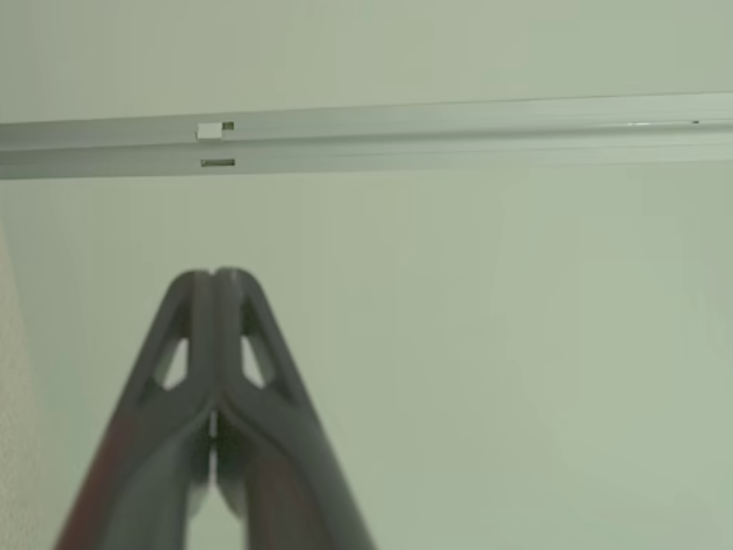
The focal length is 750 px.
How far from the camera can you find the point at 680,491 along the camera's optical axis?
97.9cm

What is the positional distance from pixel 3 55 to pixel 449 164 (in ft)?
1.406

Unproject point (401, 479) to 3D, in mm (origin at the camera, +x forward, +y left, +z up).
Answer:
(944, -39, -249)

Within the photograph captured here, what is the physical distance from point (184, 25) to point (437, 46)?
0.219m

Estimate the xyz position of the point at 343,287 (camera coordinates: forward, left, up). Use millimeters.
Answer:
(792, 25, -14)

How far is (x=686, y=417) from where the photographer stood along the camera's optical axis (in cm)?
90.9

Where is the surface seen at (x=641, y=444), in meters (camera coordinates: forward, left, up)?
(0.930, -0.300, -0.191)

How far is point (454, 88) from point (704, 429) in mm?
502

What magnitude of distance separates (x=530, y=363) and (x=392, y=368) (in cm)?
14.3

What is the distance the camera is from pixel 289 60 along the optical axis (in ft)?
2.166

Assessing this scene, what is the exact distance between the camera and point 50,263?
76.6cm

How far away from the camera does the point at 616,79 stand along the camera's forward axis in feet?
2.222

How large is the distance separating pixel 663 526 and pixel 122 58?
847mm

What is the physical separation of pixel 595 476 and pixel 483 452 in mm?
136

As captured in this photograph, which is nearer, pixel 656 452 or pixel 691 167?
pixel 691 167

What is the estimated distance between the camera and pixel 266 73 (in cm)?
66.6

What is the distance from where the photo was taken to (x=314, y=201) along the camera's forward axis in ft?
2.411

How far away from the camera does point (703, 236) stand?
2.538 ft

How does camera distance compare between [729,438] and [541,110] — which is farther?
[729,438]

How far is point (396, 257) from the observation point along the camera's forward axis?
773 mm

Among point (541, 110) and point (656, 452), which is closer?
point (541, 110)
